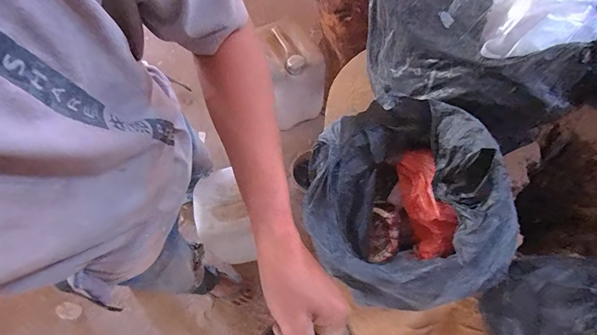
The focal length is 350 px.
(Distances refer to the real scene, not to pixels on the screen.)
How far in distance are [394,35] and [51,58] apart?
0.505m

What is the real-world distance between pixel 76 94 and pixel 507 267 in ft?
1.999

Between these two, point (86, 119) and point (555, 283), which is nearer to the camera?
point (86, 119)

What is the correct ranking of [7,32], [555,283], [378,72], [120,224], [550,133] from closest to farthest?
1. [7,32]
2. [120,224]
3. [555,283]
4. [378,72]
5. [550,133]

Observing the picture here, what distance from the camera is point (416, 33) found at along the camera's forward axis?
0.541 meters

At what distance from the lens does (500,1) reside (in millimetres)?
471

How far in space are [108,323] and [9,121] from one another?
1247 mm

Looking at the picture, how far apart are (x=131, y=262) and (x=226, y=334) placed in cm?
82.0

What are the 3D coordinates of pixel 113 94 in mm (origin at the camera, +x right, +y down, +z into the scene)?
(-165, -65, 309)

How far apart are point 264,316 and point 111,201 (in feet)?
3.292

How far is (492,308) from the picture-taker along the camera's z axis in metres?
0.567

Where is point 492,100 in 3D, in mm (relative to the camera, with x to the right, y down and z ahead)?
(281, -97, 499)

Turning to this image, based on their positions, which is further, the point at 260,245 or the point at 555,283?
the point at 555,283

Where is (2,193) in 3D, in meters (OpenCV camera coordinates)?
(-0.203, 0.018, 0.236)

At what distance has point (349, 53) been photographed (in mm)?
1249

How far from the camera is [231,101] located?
13.27 inches

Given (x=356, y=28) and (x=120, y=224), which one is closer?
(x=120, y=224)

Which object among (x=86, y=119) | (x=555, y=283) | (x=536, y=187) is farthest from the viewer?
(x=536, y=187)

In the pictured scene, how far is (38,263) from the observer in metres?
0.292

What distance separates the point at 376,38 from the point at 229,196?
0.660 meters

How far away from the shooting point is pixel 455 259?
0.399 metres

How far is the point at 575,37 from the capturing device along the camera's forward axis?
1.514 feet

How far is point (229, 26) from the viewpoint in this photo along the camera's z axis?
319mm
